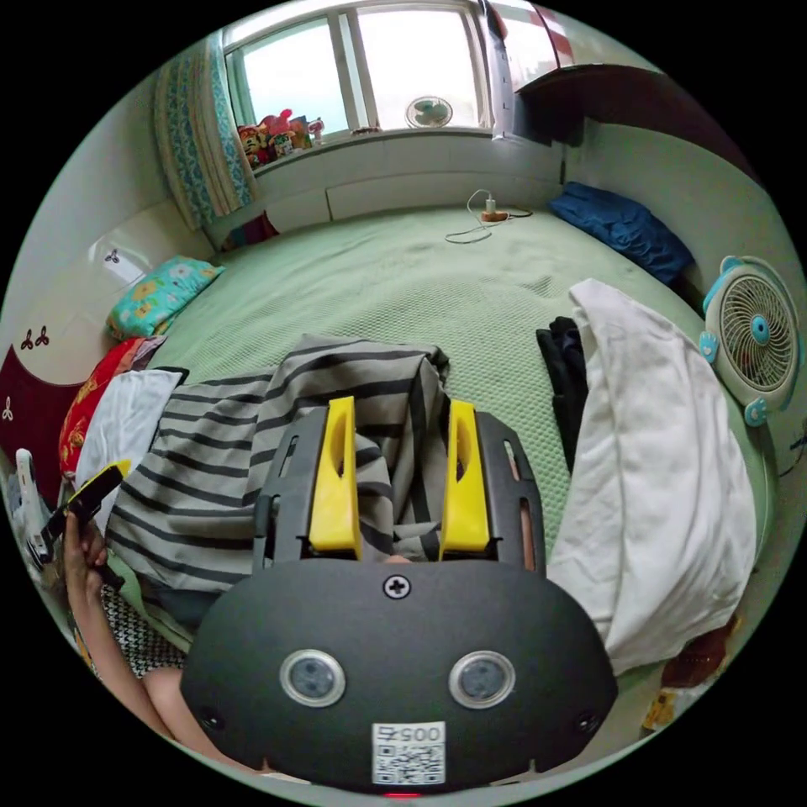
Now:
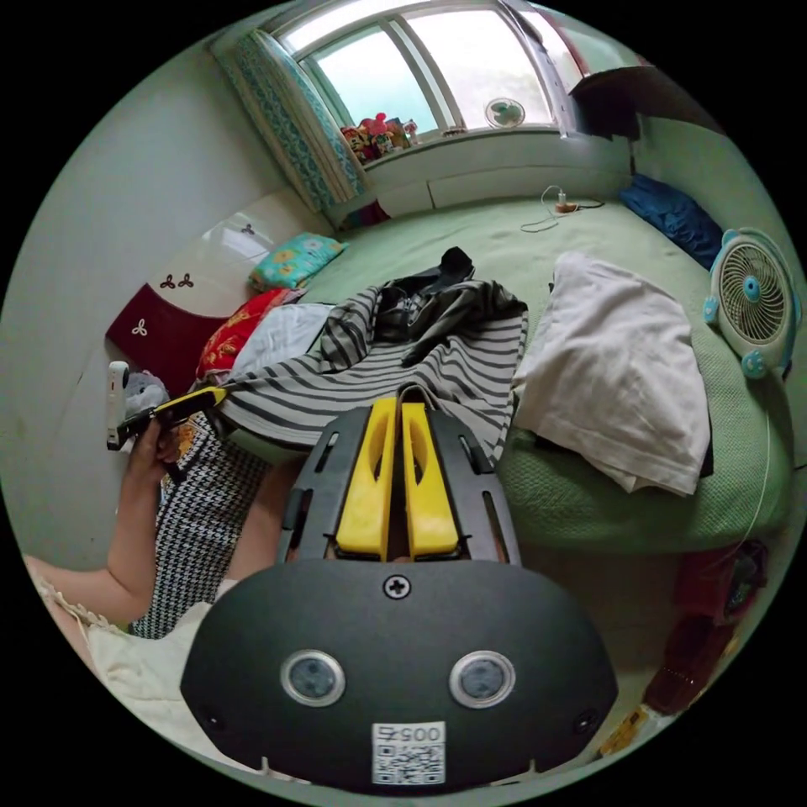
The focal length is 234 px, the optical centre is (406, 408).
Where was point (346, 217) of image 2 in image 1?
[229, 234]
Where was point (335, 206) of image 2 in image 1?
[217, 221]
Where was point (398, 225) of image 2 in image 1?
[288, 241]
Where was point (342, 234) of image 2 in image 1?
[222, 255]
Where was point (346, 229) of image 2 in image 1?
[228, 249]
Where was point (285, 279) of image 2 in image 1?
[140, 324]
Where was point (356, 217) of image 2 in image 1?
[240, 234]
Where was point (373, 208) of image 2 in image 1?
[260, 223]
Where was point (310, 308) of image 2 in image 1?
[149, 379]
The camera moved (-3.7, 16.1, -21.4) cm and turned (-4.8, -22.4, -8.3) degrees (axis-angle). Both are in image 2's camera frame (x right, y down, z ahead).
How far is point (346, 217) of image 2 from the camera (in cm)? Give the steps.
In image 1: (229, 234)
Lens distortion: too large to triangulate
Estimated depth ≈ 126.0 cm
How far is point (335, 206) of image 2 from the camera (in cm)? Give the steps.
In image 1: (217, 221)
Lens distortion: too large to triangulate
Estimated depth ≈ 119.3 cm
